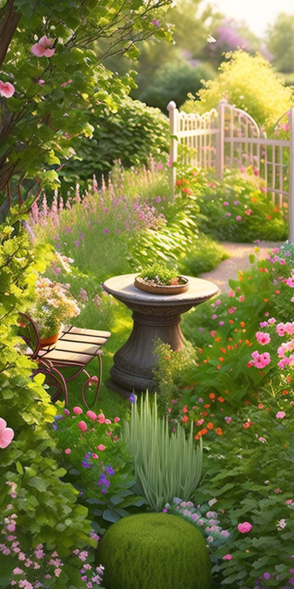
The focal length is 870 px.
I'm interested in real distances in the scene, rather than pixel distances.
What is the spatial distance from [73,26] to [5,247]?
971mm

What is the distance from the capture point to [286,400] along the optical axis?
492cm

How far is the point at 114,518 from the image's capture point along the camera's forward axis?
14.9 feet

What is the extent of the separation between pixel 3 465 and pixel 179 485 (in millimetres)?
1625

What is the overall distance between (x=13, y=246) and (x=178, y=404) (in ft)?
8.60

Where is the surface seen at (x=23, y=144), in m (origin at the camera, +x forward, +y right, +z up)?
(3.81, -0.54, 0.66)

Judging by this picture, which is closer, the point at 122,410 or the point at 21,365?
the point at 21,365

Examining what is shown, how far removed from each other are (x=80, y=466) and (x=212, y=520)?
0.76 meters

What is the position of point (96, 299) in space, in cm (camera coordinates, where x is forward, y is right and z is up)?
(804, -47, -5)

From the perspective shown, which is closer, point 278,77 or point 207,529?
point 207,529

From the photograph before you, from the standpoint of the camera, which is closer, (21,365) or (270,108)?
(21,365)

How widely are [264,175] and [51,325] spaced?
8.39m

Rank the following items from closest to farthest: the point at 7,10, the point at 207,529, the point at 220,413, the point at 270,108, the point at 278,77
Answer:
the point at 7,10
the point at 207,529
the point at 220,413
the point at 270,108
the point at 278,77

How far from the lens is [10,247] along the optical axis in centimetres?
378

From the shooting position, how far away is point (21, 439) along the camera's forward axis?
3798 millimetres

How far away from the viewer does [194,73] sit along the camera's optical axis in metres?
25.5

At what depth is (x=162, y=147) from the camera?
49.7 ft

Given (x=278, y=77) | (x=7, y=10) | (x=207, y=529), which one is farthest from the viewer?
(x=278, y=77)

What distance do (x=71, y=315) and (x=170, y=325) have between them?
2.75 feet

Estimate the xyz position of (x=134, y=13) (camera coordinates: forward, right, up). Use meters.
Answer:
(4.84, -0.07, 1.57)

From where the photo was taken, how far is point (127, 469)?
16.1 feet

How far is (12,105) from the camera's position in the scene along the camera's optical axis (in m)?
3.68

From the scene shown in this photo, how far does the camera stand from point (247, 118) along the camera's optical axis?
544 inches
